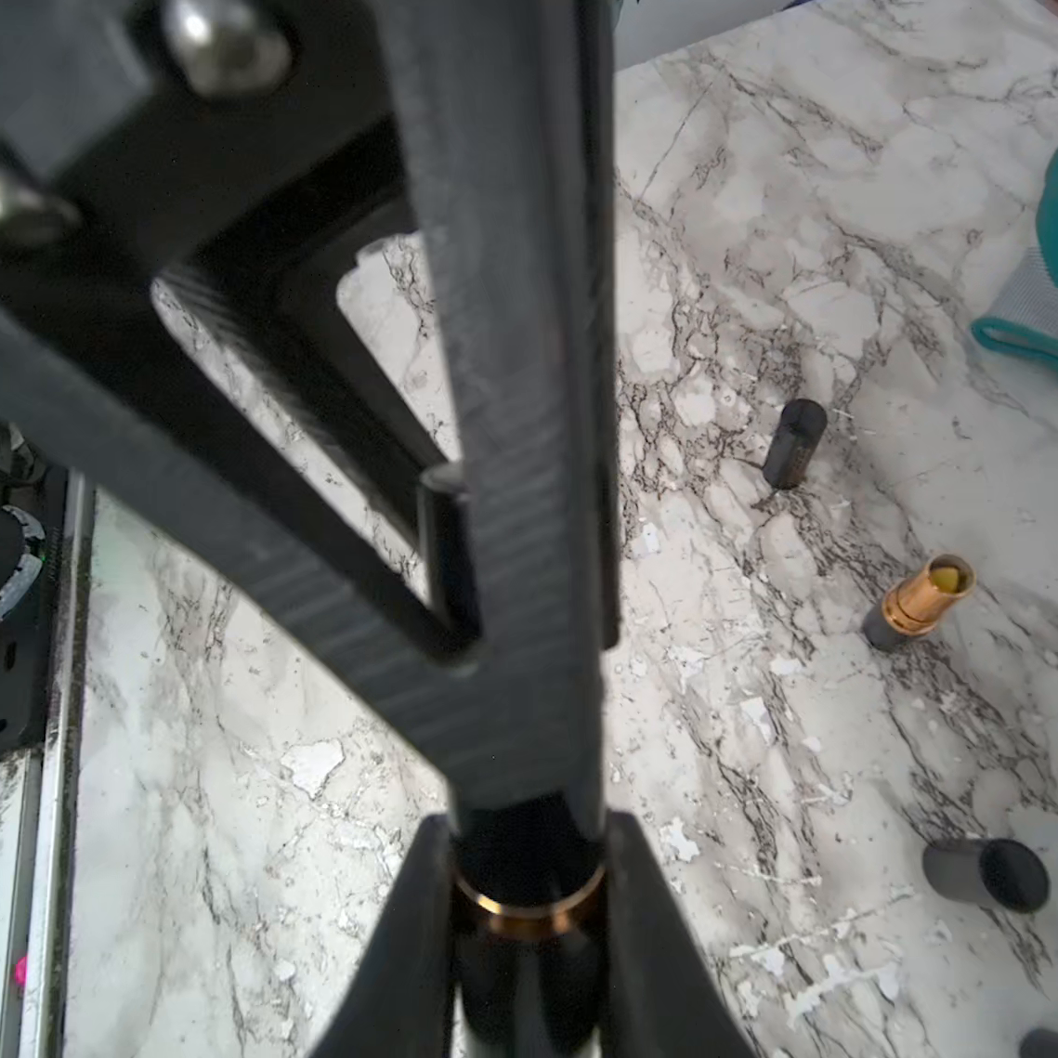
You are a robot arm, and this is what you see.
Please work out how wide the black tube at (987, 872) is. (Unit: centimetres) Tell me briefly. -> The black tube at (987, 872) is roughly 2.2 centimetres across.
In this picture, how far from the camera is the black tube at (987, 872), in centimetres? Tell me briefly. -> The z-distance from the camera to the black tube at (987, 872) is 19.9 centimetres.
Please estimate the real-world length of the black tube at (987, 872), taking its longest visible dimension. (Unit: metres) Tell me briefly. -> The real-world length of the black tube at (987, 872) comes to approximately 0.043 metres.
